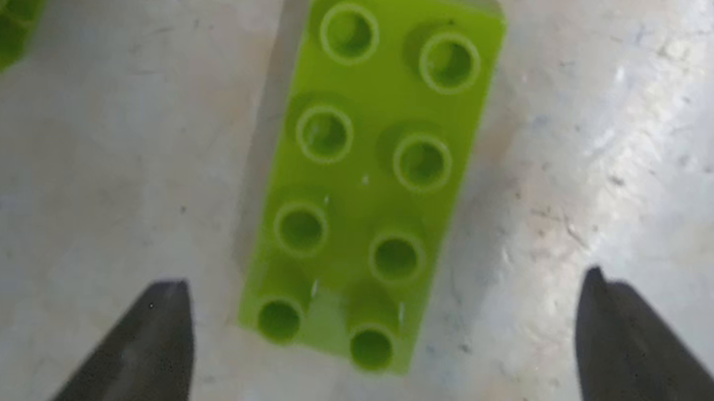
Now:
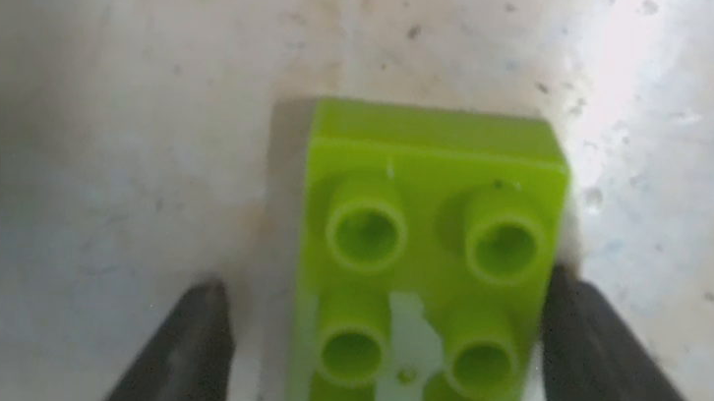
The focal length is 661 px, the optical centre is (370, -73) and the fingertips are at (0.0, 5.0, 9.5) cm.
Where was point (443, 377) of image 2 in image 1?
[391, 172]
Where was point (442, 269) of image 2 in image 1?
[402, 78]
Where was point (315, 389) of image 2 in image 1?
[292, 165]
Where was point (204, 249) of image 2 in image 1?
[223, 66]
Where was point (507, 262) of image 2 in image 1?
[451, 77]
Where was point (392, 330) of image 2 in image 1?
[358, 121]
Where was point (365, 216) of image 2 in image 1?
[350, 18]
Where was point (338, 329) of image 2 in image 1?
[317, 111]
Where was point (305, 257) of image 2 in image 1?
[300, 59]
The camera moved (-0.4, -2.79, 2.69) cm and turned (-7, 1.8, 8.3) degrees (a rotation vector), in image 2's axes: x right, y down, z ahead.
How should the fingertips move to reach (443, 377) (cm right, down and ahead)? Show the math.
Same point in image 1: (391, 172)
Lens distortion: small
With the camera's turn undone = (391, 172) rotated by (7, -1.8, -8.3) degrees = (398, 80)
Parallax in y = 80 − 377 = -297 px
Pixels from centre = 80 − (-73) = 153 px
Depth = (focal length × move down − pixels from centre × move ahead) / parallax = (661 × (-2.79) − 153 × 2.69) / (-297) = (-1844.19 − 411.57) / (-297) = -2255.76 / (-297) = 7.6 cm
Right of the camera ≈ 0.8 cm
Down from the camera ≈ 4.8 cm
Offset = (right, down, depth) − fingertips = (0.8, 4.8, 7.6) − (0.0, 5.0, 9.5) = (0.8, -0.2, -1.9) cm
Is that point where the fingertips would close? maybe
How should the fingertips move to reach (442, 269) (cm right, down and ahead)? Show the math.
Same point in image 1: (402, 78)
Lens distortion: small
With the camera's turn undone = (402, 78) rotated by (7, -1.8, -8.3) degrees = (396, -9)
Parallax in y = -9 − 269 = -278 px
Pixels from centre = -9 − (-73) = 64 px
Depth = (focal length × move down − pixels from centre × move ahead) / parallax = (661 × (-2.79) − 64 × 2.69) / (-278) = (-1844.19 − 172.16) / (-278) = -2016.35 / (-278) = 7.3 cm
Right of the camera ≈ 0.8 cm
Down from the camera ≈ 3.5 cm
Offset = (right, down, depth) − fingertips = (0.8, 3.5, 7.3) − (0.0, 5.0, 9.5) = (0.8, -1.5, -2.2) cm
Is that point where the fingertips would close? no
